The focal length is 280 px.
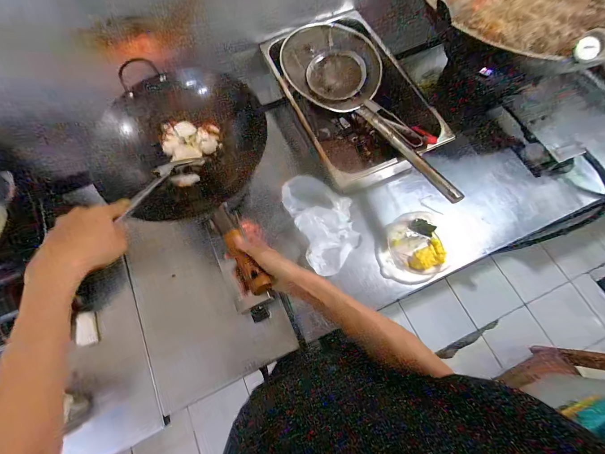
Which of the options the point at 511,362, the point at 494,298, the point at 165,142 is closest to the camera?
the point at 165,142

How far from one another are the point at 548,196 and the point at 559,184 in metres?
0.049

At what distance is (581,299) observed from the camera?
1616mm

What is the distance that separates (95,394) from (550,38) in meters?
1.349

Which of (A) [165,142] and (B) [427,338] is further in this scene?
(B) [427,338]

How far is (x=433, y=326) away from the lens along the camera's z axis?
66.76 inches

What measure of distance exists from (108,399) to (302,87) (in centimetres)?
96.5

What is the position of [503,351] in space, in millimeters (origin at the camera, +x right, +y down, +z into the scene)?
(1066, 656, 1466)

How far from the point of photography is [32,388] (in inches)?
10.65

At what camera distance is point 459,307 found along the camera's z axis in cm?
155.6

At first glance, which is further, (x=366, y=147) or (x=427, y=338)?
(x=427, y=338)

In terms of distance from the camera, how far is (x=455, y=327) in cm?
160.0

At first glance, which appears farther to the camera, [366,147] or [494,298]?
[494,298]

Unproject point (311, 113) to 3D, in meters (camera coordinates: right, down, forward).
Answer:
(0.026, -0.334, 0.811)

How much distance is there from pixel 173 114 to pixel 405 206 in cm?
68.3

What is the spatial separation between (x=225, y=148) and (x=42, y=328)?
538 millimetres

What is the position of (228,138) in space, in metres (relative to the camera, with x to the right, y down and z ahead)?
(-0.192, -0.230, 0.720)

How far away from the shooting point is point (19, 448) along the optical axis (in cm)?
25.5

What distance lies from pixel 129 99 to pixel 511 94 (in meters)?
0.979

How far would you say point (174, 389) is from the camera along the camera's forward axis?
72.2 cm

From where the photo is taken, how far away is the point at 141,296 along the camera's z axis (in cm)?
72.5

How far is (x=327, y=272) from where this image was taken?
0.712m

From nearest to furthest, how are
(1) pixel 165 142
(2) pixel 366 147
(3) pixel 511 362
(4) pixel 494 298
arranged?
1. (1) pixel 165 142
2. (2) pixel 366 147
3. (3) pixel 511 362
4. (4) pixel 494 298
